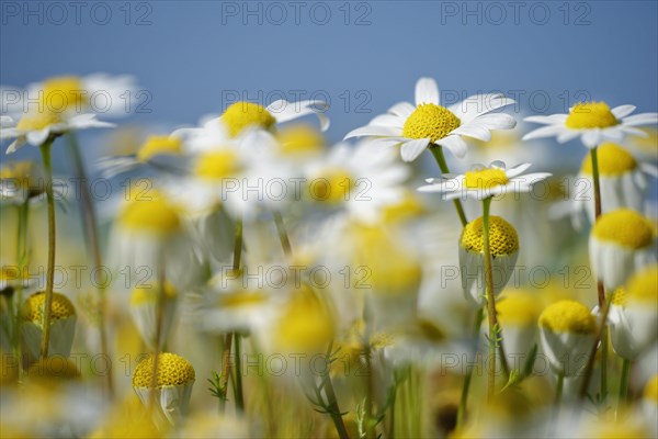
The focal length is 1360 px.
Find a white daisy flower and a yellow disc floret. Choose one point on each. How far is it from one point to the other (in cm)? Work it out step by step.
White daisy flower: pixel (438, 122), depth: about 27.6 cm
Yellow disc floret: pixel (166, 371), depth: about 23.8 cm
Gap in the image plane: about 6.8 cm
Depth gap = 27.6 - 23.8 = 3.8 cm
Straight-line distance = sqrt(gap in the image plane^2 + depth gap^2) = sqrt(6.8^2 + 3.8^2) = 7.8 cm
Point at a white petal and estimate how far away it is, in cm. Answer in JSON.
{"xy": [373, 132], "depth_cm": 27.4}
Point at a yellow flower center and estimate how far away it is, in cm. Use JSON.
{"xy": [305, 323], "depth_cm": 19.9}
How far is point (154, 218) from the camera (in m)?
0.21
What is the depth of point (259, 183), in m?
0.22
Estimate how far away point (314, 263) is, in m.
0.21
